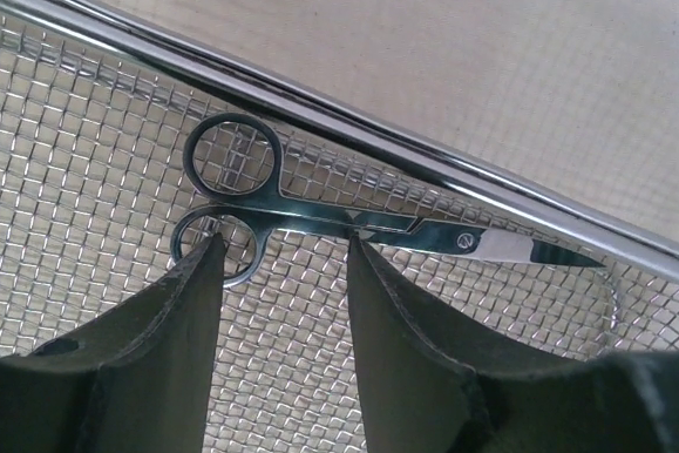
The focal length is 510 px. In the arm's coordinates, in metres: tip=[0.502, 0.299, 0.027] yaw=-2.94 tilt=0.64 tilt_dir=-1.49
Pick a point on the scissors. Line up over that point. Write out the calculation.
Scissors: pixel (265, 210)
Going straight down, the gripper lands at: (283, 246)
Offset right in the image ≈ -0.006 m
Offset up in the image ≈ 0.012 m
Image right, in the arm's axes = (cos(yaw), sin(yaw)) = (cos(-2.94), sin(-2.94)) = (-0.980, -0.200)
Image up, in the arm's axes = (-sin(yaw), cos(yaw)) = (0.200, -0.980)
Move = offset right × image right + offset up × image up = -0.006 × (-0.980, -0.200) + 0.012 × (0.200, -0.980) = (0.008, -0.011) m
Target = tip + move = (0.502, 0.299) + (0.008, -0.011) = (0.510, 0.288) m
Distance to move = √(0.008² + (-0.011)²) = 0.014 m
Already lined up (within 0.02 m)? 0.014 < 0.02, so yes
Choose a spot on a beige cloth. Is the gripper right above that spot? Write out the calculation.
Beige cloth: pixel (556, 36)
Going straight down, the gripper lands at: (283, 246)
Offset right in the image ≈ 0.082 m
Offset up in the image ≈ 0.061 m
Image right, in the arm's axes = (cos(yaw), sin(yaw)) = (cos(-2.94), sin(-2.94)) = (-0.980, -0.200)
Image up, in the arm's axes = (-sin(yaw), cos(yaw)) = (0.200, -0.980)
Move = offset right × image right + offset up × image up = 0.082 × (-0.980, -0.200) + 0.061 × (0.200, -0.980) = (-0.068, -0.076) m
Target = tip + move = (0.502, 0.299) + (-0.068, -0.076) = (0.434, 0.223) m
Distance to move = √((-0.068)² + (-0.076)²) = 0.102 m
Lined up (within 0.02 m)? 0.102 ≥ 0.02, so no
